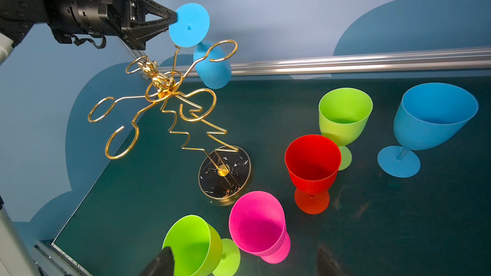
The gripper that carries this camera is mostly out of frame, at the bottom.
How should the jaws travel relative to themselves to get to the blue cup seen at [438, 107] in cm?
Right 33.8 centimetres, up 0.7 centimetres, forward 24.2 centimetres
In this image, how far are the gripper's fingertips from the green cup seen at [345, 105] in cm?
~36.6 centimetres
